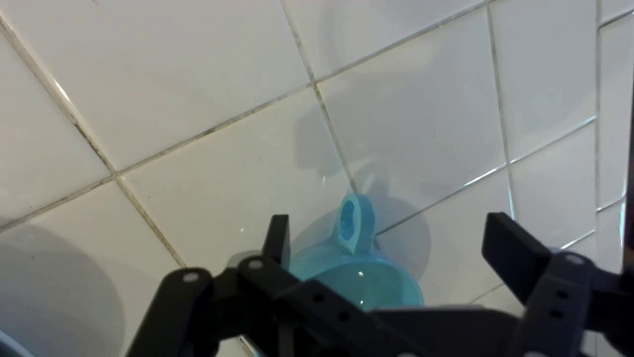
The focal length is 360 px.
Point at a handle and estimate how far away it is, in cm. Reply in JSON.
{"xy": [355, 219], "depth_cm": 22.9}
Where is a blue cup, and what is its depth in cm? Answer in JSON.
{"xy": [344, 262], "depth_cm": 22.4}
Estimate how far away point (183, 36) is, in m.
0.169
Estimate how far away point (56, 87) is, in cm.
16.2
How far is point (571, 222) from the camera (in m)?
0.307
